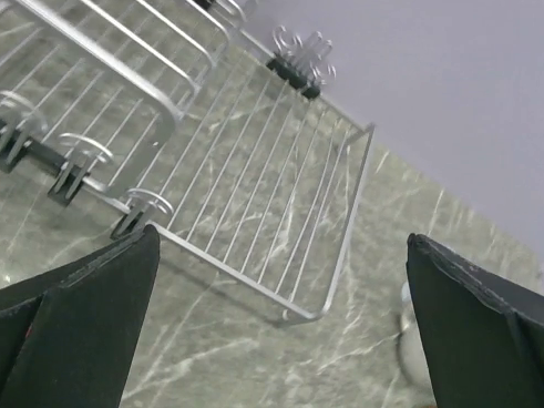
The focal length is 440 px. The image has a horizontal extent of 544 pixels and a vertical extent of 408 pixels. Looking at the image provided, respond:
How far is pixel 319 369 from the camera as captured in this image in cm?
55.0

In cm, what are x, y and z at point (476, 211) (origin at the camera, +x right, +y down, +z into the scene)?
(41.6, 1.5, 85.5)

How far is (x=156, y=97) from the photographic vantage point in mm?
269

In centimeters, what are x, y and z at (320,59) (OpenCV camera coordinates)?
(7.2, -21.4, 63.1)

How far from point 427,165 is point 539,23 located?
31.9 centimetres

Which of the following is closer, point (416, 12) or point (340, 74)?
point (416, 12)

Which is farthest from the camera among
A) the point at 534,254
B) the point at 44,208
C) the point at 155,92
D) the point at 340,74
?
the point at 534,254

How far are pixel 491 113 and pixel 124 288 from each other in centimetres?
65.4

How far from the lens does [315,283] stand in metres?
0.59

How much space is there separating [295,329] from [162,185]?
24.1cm

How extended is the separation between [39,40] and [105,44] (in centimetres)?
7.1

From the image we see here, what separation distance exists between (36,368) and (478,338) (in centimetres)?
8.8

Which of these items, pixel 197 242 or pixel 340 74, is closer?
pixel 197 242

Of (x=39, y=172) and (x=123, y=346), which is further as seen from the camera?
(x=39, y=172)

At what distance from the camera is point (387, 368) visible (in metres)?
0.61

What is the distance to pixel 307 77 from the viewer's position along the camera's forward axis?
60.9 centimetres

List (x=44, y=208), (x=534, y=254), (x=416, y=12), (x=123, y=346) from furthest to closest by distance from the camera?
(x=534, y=254) → (x=416, y=12) → (x=44, y=208) → (x=123, y=346)

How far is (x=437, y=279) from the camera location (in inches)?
4.58

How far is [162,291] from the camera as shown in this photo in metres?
0.48

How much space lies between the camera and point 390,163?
2.481 feet

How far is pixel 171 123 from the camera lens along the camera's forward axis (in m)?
0.28

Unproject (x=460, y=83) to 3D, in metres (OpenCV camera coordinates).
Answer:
(0.272, -0.173, 0.603)

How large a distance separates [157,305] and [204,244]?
87mm
